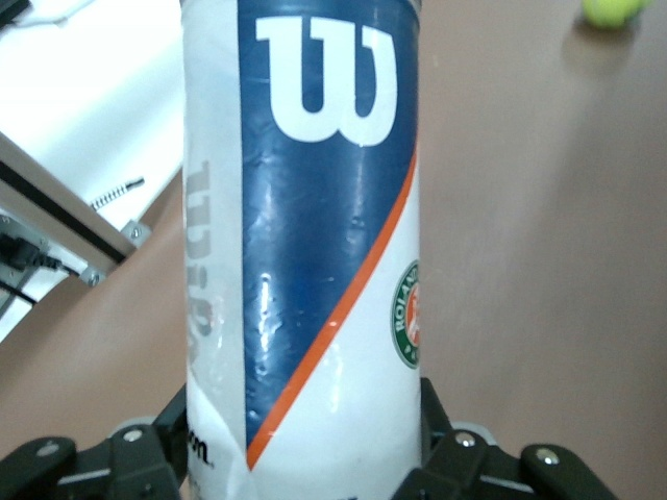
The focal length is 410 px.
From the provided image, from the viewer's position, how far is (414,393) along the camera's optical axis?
112mm

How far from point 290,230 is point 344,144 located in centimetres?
2.3

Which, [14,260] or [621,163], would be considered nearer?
[621,163]

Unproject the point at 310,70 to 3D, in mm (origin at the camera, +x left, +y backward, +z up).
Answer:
(6, -90, 41)

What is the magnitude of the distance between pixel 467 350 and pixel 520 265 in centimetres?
8.6

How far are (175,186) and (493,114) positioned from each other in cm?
34.1

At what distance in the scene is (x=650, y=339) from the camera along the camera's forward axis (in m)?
0.28

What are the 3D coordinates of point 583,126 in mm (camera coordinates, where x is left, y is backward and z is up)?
(-237, -384, 123)

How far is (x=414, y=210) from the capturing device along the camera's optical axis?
4.19 inches

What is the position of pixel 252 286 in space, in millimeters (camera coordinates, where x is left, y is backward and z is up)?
(20, -95, -8)

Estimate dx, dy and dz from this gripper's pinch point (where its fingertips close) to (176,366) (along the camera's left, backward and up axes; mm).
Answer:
(123, -170, -31)

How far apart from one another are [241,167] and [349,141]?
1.01 inches

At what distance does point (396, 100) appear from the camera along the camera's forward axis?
98 millimetres

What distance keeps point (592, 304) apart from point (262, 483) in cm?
29.7

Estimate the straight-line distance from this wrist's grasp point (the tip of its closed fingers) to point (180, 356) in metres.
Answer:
0.21

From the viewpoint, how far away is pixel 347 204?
0.09 metres

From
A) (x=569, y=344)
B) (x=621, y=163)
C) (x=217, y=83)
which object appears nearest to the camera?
(x=217, y=83)

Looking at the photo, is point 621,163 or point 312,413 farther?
point 621,163

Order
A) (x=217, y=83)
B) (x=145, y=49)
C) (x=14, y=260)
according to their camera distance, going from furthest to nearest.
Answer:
(x=145, y=49) > (x=14, y=260) > (x=217, y=83)

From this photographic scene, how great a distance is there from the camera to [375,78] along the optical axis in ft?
0.31

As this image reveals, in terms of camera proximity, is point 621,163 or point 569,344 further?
point 621,163

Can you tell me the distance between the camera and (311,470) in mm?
97

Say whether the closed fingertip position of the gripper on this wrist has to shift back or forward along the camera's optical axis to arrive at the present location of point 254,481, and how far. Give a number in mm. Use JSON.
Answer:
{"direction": "back", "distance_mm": 66}

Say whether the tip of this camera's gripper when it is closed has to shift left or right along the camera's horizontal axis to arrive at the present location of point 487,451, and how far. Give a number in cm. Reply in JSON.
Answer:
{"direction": "right", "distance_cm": 5.0}

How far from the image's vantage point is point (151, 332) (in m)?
0.35

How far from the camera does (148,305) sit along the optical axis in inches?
14.27

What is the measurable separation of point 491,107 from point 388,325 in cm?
38.5
